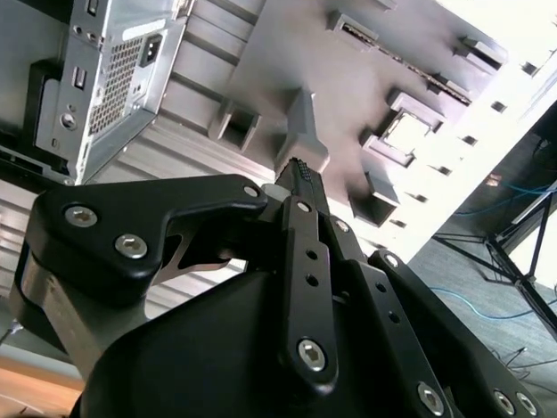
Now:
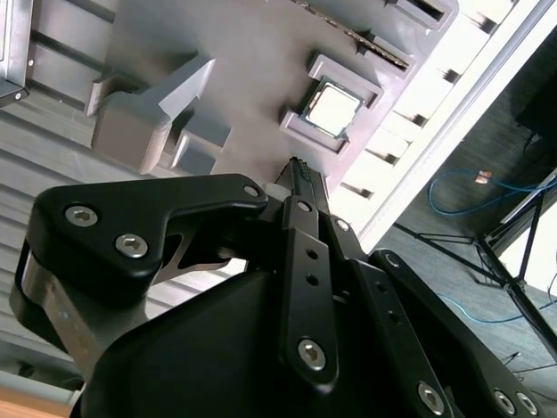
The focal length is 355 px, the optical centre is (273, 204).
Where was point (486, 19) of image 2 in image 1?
[529, 64]
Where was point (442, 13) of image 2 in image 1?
[500, 64]
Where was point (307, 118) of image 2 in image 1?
[385, 140]
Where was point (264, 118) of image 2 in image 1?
[349, 139]
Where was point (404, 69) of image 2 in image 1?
[467, 104]
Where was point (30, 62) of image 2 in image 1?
[164, 95]
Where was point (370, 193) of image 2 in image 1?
[425, 199]
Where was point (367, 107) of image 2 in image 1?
[434, 132]
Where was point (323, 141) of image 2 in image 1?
[396, 158]
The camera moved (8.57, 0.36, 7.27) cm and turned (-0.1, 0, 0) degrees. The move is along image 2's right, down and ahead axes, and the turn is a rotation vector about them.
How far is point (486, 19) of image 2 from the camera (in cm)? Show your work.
Same point in image 1: (529, 64)
Lens distortion: small
Corrected for the turn = (529, 64) rotated by (0.1, 0, 0) degrees = (529, 63)
Disparity in y = 63 − 19 = 44 px
Pixels from centre = 63 − 204 = -141 px
Depth = (focal length × move down − pixels from centre × move ahead) ÷ disparity = (355 × 0.36 − (-141) × 7.27) ÷ 44 = (127.8 − (-1025.07)) ÷ 44 = 1152.87 ÷ 44 = 26.2 cm
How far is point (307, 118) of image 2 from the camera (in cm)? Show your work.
Same point in image 1: (385, 140)
Lens distortion: small
Corrected for the turn = (385, 140) rotated by (0.1, 0, 0) degrees = (385, 139)
Disparity in x = 385 − 307 = 78 px
Pixels from centre = 385 − 273 = 112 px
Depth = (focal length × move right − pixels from centre × move ahead) ÷ disparity = (355 × 8.57 − 112 × 7.27) ÷ 78 = (3042.35 − 814.24) ÷ 78 = 2228.11 ÷ 78 = 28.6 cm
